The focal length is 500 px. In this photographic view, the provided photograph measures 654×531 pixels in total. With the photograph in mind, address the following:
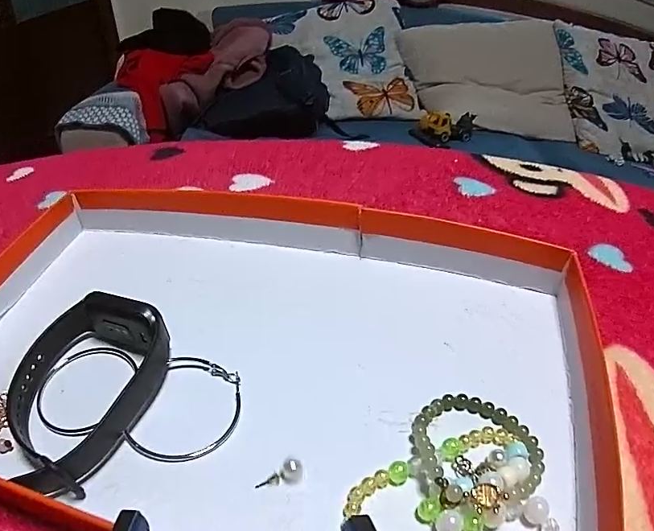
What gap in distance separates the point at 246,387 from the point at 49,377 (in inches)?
3.69

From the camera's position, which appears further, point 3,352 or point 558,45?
point 558,45

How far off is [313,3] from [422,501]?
71.86 inches

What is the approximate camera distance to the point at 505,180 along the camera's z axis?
0.37 metres

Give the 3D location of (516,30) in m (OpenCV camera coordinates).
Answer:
(0.668, -0.842, 1.497)

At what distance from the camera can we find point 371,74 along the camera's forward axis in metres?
1.56

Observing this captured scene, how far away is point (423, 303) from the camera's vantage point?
0.24m

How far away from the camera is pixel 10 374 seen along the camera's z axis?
0.648 feet

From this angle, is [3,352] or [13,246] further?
[13,246]

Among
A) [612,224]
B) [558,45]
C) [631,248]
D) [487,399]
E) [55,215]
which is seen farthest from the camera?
[558,45]

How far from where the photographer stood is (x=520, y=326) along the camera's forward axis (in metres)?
0.23

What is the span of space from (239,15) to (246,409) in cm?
179.0

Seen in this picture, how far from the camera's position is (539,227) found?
0.31 meters

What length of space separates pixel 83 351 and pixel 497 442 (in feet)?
0.61

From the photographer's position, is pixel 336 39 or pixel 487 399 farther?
pixel 336 39

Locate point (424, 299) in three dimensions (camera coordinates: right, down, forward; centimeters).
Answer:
(4.8, 1.5, 24.2)

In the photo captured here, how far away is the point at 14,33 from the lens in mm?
1917

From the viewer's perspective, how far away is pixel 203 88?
135.7cm

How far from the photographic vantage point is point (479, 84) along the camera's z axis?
1.56 metres

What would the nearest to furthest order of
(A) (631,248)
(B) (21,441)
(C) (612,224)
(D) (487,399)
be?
(B) (21,441) → (D) (487,399) → (A) (631,248) → (C) (612,224)

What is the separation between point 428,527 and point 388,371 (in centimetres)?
7.1

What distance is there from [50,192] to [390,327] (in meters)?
0.32

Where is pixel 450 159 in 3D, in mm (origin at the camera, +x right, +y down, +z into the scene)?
(102, -90, 396)
